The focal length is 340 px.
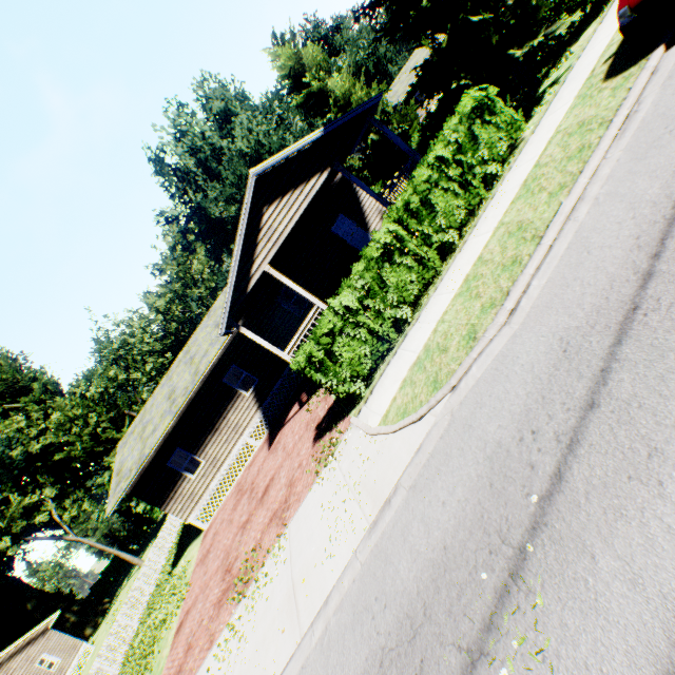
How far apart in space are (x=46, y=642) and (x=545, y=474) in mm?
44867

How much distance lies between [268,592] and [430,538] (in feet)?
16.5

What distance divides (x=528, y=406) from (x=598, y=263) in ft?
7.49

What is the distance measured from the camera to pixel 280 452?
13609 mm

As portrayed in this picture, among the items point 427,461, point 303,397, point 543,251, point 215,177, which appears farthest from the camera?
point 215,177

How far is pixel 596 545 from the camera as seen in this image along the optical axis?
9.30 ft

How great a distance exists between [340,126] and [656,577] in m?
15.1

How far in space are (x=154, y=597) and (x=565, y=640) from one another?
23846 mm

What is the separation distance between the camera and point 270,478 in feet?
41.6

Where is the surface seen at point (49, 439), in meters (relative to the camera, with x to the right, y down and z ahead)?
(-30.29, 10.69, 35.44)

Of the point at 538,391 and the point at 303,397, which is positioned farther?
the point at 303,397

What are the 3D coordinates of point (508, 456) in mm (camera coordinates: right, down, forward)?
(2077, 1438, 4090)

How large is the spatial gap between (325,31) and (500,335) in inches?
3008

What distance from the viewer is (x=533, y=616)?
9.64ft

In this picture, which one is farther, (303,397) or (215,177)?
(215,177)

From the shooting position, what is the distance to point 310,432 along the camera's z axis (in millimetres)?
11602

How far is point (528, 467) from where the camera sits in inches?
149

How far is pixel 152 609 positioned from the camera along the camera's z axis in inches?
698

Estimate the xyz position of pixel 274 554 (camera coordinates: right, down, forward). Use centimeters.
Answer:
(-155, 536, 834)

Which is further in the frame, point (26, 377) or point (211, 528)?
point (26, 377)

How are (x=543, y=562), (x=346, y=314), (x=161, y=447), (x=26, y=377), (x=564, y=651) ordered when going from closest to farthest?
(x=564, y=651)
(x=543, y=562)
(x=346, y=314)
(x=161, y=447)
(x=26, y=377)

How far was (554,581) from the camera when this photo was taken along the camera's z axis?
2.95 metres

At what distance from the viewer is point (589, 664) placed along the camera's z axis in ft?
8.09
